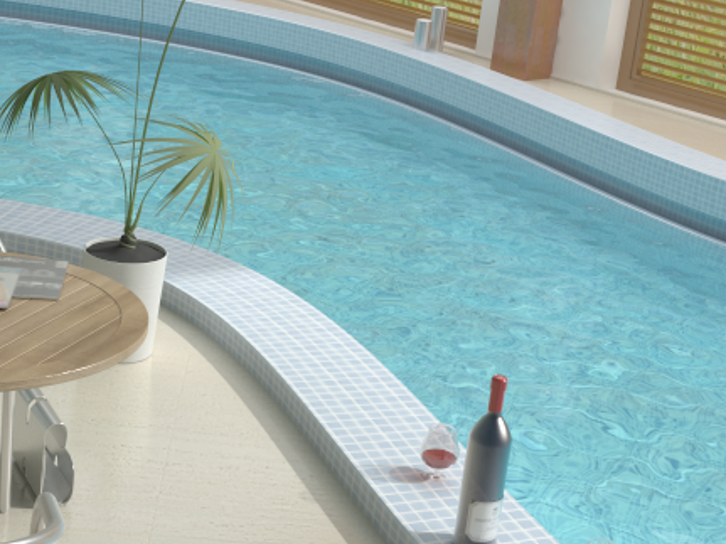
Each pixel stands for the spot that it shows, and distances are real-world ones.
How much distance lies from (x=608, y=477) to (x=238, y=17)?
634cm

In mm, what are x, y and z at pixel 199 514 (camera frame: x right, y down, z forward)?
(-397, 594, 3794)

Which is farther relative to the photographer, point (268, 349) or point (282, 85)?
point (282, 85)

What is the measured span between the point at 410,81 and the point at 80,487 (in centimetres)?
611

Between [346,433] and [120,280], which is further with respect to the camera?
[120,280]

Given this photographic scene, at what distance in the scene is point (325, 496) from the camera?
3.95m

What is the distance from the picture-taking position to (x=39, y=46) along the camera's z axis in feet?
33.1

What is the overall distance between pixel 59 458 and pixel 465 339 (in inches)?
91.5

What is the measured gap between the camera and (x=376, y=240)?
22.8 ft

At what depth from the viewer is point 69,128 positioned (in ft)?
26.8

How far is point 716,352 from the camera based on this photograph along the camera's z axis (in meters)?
6.03

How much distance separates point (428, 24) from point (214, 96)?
153 centimetres

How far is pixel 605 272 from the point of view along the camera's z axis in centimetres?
688

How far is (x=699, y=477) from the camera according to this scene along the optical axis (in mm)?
4900

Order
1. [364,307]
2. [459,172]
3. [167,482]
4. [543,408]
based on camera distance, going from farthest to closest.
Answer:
[459,172] → [364,307] → [543,408] → [167,482]

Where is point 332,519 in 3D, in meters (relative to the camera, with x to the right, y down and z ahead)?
(-0.07, 0.62, 3.84)

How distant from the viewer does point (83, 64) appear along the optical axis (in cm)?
970

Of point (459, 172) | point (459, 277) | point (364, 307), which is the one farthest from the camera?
point (459, 172)

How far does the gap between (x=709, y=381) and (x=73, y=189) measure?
3.13 m

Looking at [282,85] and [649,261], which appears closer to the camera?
[649,261]

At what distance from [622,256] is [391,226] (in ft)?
3.68

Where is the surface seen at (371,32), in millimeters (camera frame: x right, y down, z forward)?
(57, -1648, 10259)

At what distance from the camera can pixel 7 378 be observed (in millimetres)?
2685
